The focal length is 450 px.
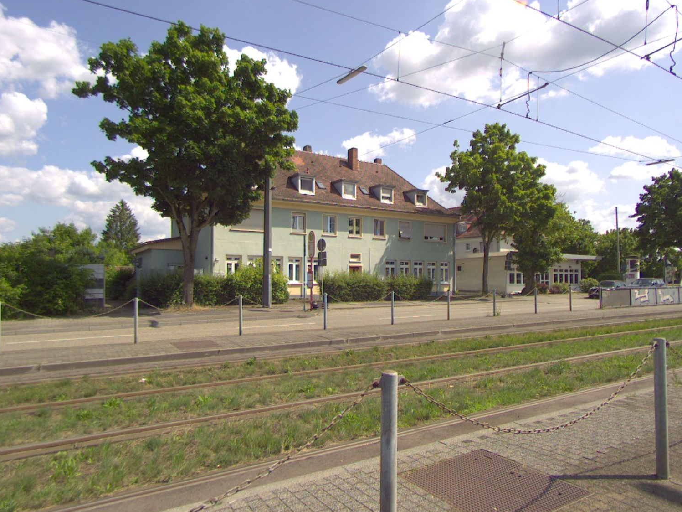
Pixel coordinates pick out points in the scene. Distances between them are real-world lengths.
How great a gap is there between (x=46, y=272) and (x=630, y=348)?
18793 millimetres

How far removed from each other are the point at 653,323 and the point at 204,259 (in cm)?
2186

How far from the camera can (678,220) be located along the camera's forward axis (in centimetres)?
4883

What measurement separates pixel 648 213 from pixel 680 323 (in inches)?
1635

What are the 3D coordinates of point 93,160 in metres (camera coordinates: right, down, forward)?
(-9.69, -3.59, 17.23)

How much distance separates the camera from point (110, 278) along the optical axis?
32411 millimetres

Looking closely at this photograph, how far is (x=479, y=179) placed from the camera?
112 feet

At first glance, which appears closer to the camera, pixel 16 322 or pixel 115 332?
pixel 115 332

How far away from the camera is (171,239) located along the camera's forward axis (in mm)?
28265

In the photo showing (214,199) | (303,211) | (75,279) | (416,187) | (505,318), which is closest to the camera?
(505,318)

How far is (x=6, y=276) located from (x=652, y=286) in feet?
94.6

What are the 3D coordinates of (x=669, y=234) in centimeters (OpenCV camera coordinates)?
(3405, -217, 4815)

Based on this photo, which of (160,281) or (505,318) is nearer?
(505,318)

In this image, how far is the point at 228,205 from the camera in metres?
20.1

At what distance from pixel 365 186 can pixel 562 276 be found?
2960cm

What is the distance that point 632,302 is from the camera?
2148 centimetres

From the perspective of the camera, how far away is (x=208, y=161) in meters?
18.3

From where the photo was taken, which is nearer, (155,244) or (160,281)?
(160,281)

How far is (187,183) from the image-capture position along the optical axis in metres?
18.5

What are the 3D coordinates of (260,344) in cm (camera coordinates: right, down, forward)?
(-167, 177, 921)

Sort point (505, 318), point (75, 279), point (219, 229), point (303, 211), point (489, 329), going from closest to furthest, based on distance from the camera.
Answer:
point (489, 329) < point (505, 318) < point (75, 279) < point (219, 229) < point (303, 211)

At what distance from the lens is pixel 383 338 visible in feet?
34.9

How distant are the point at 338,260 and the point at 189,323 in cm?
1696
